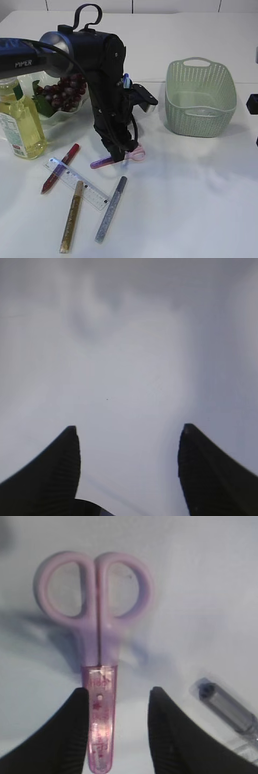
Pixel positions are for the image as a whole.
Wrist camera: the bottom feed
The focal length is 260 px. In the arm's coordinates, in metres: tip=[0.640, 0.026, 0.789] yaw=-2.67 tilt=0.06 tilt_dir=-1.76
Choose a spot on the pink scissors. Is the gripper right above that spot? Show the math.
Pink scissors: at (98, 650)
Going straight down, the gripper lands at: (117, 686)
Offset right in the picture ≈ -0.011 m
Offset up in the picture ≈ 0.019 m
Picture right, in the arm's axes = (cos(yaw), sin(yaw)) = (cos(-2.67), sin(-2.67)) = (-0.891, -0.454)
Picture up, in the arm's axes = (-sin(yaw), cos(yaw)) = (0.454, -0.891)
Move = offset right * picture right + offset up * picture up = -0.011 * (-0.891, -0.454) + 0.019 * (0.454, -0.891) = (0.018, -0.012) m
New position = tip + move = (0.640, 0.026) + (0.018, -0.012) = (0.658, 0.014) m
Distance to move = sqrt(0.018^2 + (-0.012)^2) = 0.022 m
Lined up (within 0.02 m)? 0.022 >= 0.02, so no
